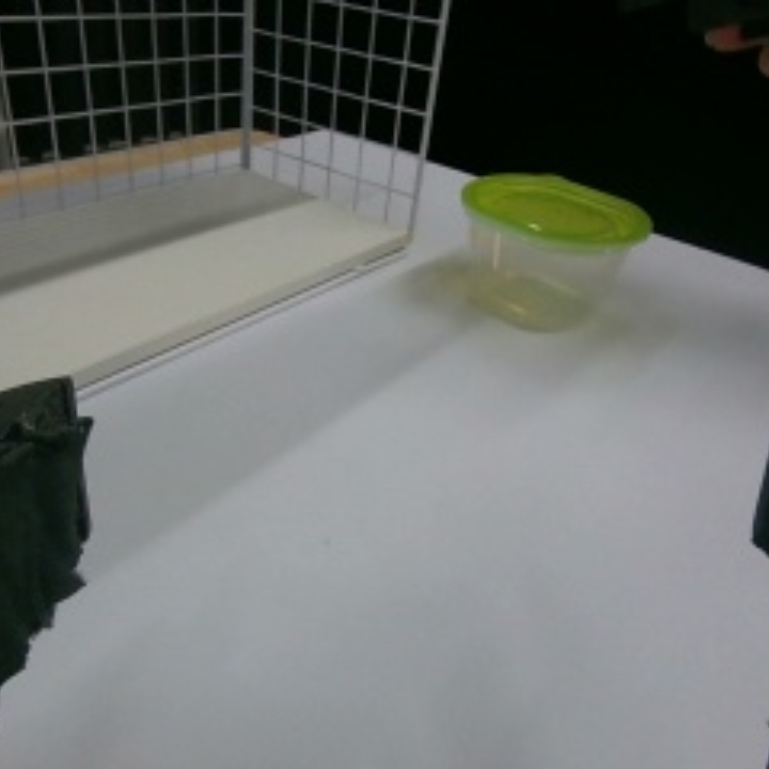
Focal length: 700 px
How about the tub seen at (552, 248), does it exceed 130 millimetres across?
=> No.
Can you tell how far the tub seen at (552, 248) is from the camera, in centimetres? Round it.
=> 35 centimetres.
